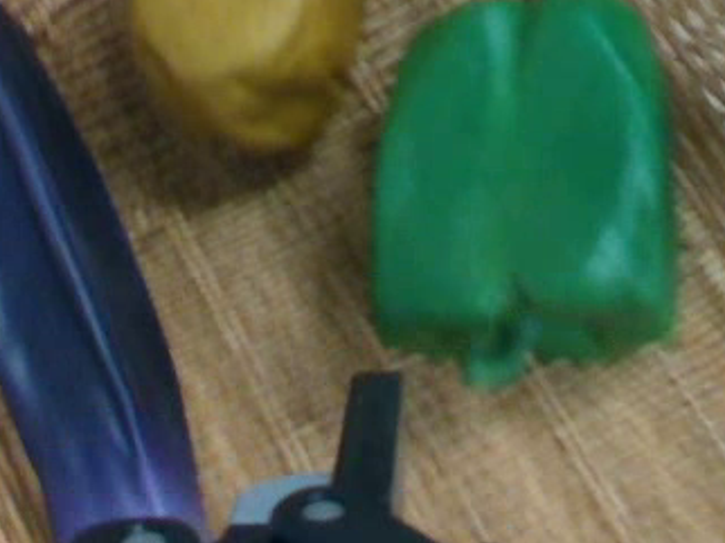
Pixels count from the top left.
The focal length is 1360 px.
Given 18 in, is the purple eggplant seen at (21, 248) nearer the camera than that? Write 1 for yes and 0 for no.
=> 1
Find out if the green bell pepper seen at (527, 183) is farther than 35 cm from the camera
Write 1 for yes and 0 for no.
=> 0
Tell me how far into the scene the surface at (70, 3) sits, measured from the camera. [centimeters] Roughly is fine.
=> 36 cm.
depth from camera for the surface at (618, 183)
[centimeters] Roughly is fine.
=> 27 cm.
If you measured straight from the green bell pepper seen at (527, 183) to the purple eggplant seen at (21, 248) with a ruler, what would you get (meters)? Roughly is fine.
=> 0.12 m.
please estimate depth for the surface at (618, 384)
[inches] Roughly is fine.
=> 13 in.
